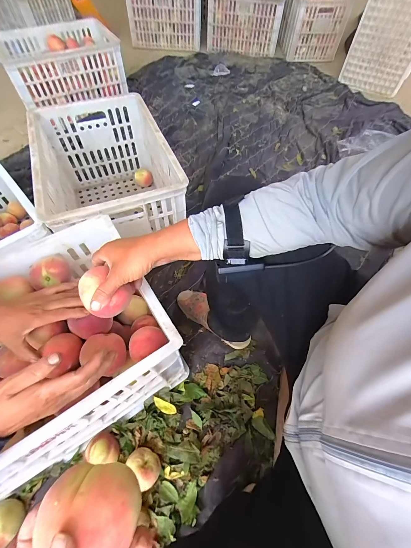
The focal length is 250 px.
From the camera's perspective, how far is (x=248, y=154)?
4.009 feet

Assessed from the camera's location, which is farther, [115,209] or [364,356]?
[115,209]

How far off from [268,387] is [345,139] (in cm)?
123.1

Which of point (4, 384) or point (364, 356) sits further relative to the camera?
point (4, 384)

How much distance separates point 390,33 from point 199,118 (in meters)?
0.973

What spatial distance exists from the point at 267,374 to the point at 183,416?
0.247 meters

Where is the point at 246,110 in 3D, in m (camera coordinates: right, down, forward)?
(0.239, -0.948, 1.429)

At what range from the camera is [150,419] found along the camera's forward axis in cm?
59.7

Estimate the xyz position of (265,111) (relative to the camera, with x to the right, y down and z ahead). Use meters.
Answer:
(0.347, -0.940, 1.429)

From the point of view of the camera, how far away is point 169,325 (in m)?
0.421

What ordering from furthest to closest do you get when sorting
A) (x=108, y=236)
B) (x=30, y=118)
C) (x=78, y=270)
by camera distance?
(x=30, y=118) → (x=78, y=270) → (x=108, y=236)

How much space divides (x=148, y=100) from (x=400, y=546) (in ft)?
5.738

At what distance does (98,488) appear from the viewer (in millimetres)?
188

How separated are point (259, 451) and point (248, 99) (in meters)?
1.730

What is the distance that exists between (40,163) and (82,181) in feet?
1.240

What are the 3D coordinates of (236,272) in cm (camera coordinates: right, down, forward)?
(4.7, -0.2, 37.1)

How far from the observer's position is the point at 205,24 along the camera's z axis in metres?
1.592

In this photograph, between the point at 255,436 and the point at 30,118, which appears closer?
the point at 255,436

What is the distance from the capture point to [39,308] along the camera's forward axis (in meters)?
0.422

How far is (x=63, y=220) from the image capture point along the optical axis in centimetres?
55.7

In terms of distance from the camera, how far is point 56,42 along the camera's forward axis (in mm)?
1079

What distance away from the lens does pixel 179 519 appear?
0.527 meters

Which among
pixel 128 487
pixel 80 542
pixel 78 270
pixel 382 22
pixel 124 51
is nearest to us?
pixel 80 542
